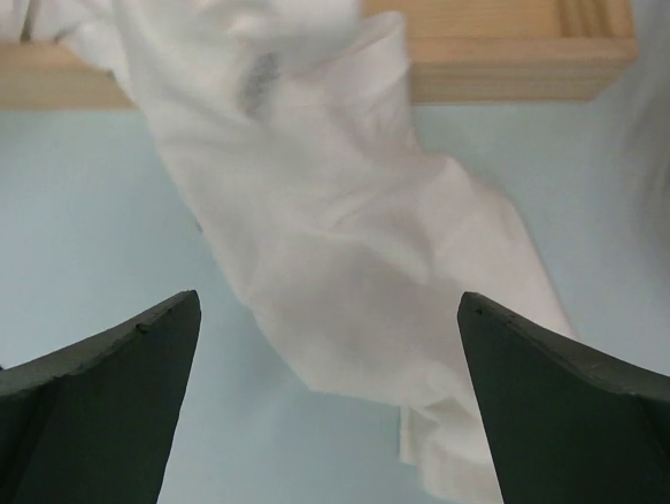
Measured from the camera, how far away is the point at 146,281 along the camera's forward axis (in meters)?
0.289

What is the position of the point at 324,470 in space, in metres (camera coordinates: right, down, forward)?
(-0.006, 0.132, 0.271)

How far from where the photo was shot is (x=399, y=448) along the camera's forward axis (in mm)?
274

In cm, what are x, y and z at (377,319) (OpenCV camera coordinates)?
(2.4, 3.8, 25.4)

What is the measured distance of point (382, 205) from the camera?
261 millimetres

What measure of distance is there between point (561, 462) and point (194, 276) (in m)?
0.247

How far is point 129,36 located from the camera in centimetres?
16.3

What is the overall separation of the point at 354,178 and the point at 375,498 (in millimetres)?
190

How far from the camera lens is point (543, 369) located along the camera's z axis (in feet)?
0.303

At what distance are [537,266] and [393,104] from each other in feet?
0.470

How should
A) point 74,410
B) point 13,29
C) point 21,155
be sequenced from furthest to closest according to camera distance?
point 21,155
point 13,29
point 74,410

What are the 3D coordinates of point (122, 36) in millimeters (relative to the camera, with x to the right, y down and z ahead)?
(-80, -81, 167)

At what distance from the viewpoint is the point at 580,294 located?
295 mm

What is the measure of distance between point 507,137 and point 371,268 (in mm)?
143

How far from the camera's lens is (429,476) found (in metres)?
0.271

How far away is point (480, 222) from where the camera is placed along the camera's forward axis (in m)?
0.301

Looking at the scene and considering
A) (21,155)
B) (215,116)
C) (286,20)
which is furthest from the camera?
(21,155)

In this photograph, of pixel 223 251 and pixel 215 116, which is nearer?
pixel 215 116

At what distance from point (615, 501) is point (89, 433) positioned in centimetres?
9.2

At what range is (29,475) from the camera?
2.64 inches

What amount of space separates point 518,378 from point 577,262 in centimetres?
22.9

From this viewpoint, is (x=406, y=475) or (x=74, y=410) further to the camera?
(x=406, y=475)

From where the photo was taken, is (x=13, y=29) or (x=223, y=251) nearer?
(x=223, y=251)
